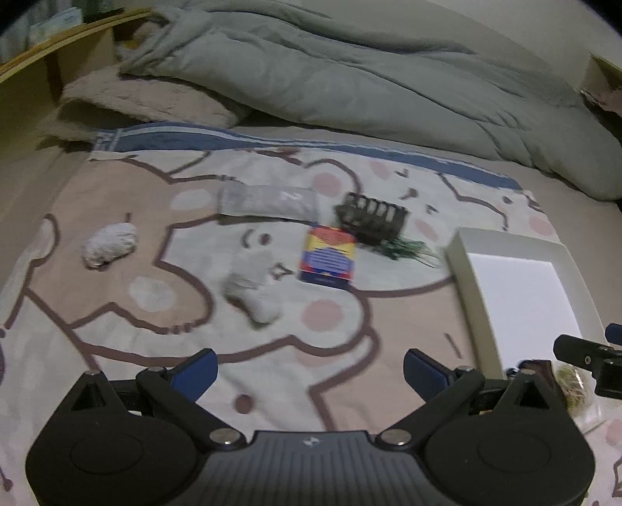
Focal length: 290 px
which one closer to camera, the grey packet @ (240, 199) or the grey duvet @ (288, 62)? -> grey packet
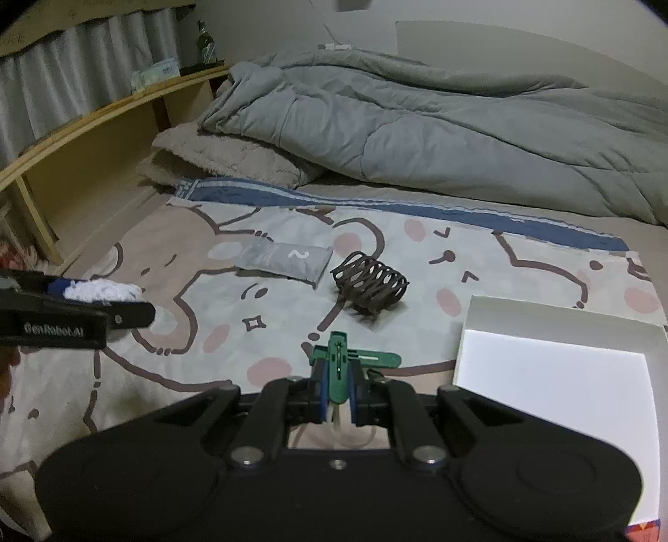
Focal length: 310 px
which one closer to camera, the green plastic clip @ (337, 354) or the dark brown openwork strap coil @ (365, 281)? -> green plastic clip
